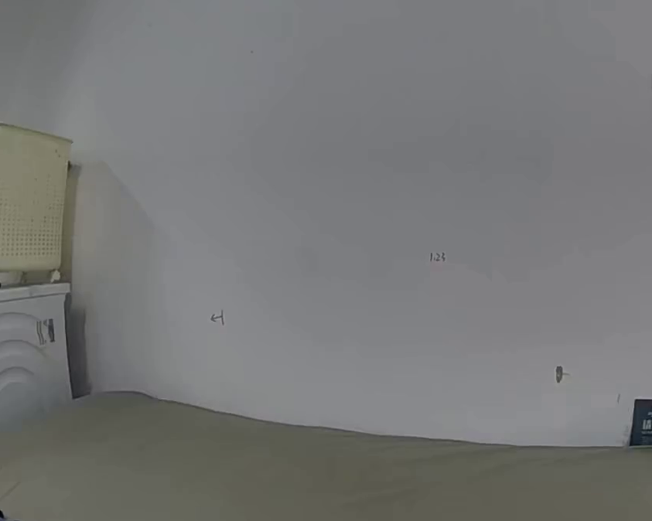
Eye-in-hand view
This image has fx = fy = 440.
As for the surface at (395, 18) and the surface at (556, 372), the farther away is the surface at (395, 18).
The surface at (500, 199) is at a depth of 1.040 m.
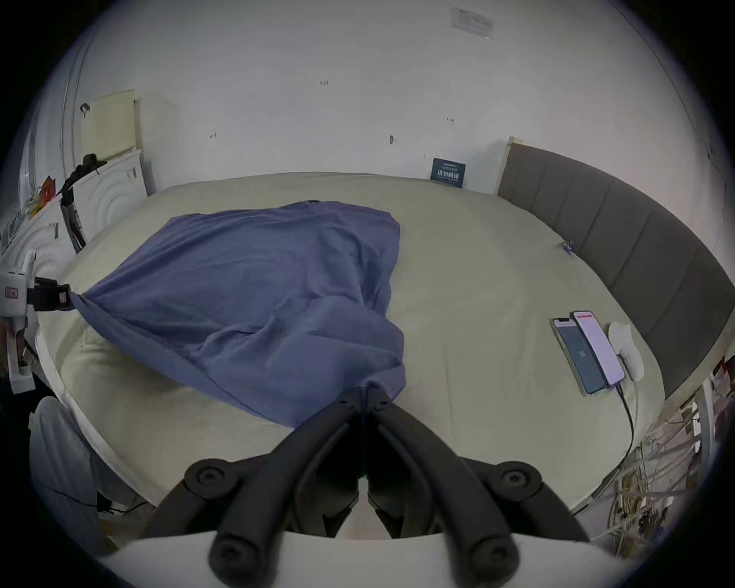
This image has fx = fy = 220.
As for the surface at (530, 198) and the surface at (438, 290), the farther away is the surface at (530, 198).
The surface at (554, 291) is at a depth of 0.314 m.
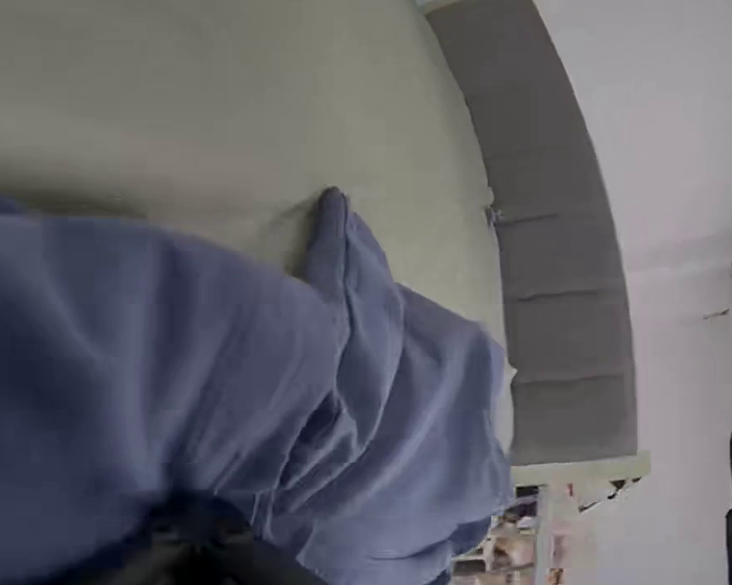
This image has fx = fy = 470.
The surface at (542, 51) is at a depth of 1.028 m.
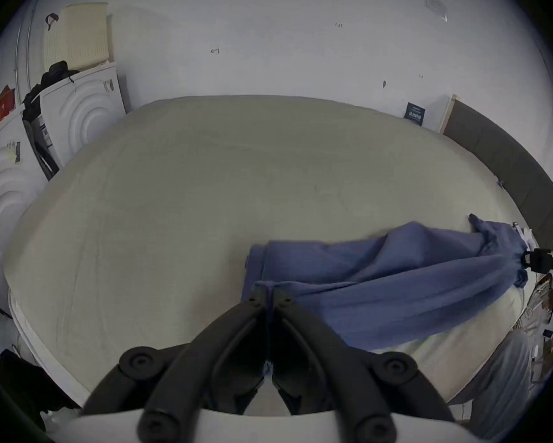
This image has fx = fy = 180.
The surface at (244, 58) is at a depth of 0.678 m.
